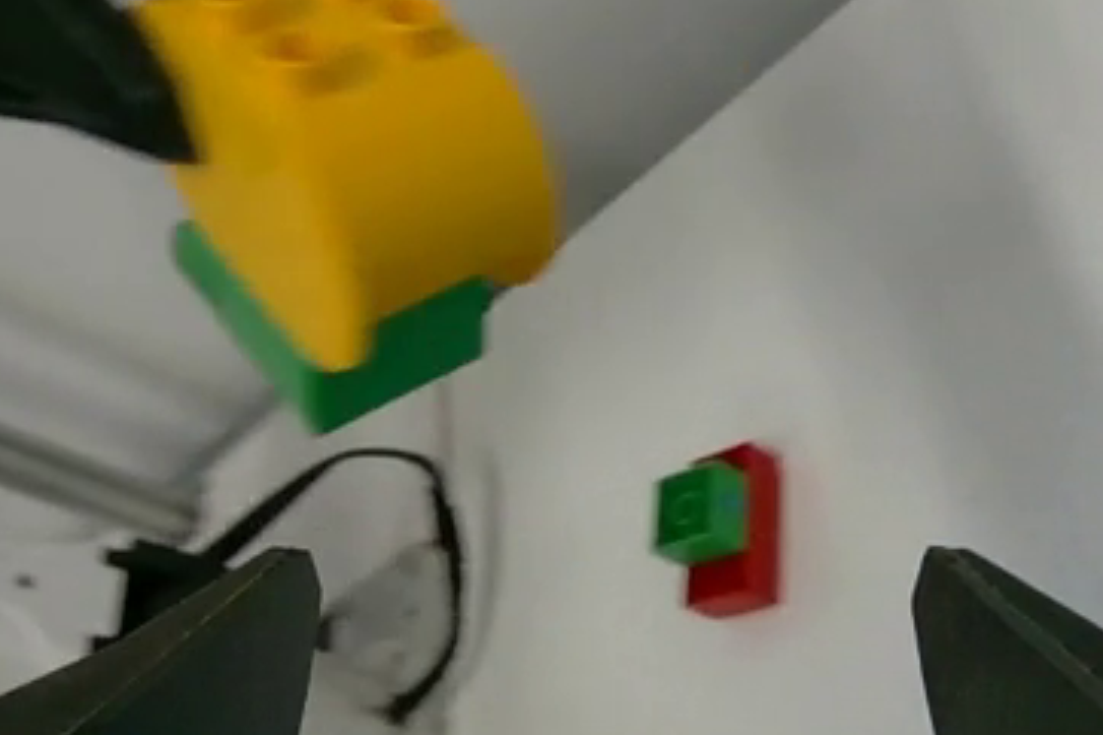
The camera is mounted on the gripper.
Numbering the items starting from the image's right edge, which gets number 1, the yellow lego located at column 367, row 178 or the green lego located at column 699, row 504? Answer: the green lego
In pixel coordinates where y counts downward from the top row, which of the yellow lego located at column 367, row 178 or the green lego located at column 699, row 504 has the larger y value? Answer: the green lego
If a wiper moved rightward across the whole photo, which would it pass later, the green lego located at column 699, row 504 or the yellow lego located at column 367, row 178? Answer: the green lego
